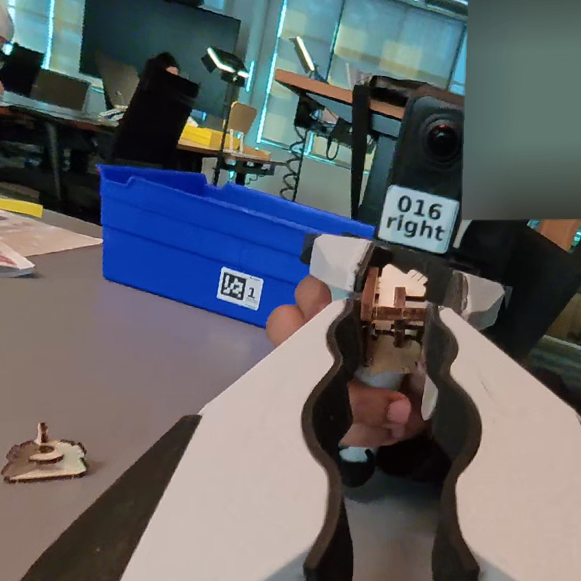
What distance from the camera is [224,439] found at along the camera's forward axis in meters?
0.091

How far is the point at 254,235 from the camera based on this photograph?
0.517 meters

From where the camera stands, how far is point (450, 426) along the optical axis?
99mm

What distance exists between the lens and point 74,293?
521 mm

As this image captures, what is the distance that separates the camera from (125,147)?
2495mm

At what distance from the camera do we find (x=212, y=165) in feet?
17.272

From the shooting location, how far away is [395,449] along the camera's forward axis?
311mm

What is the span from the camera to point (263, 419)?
9.4 cm

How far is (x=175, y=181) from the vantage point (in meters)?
0.679
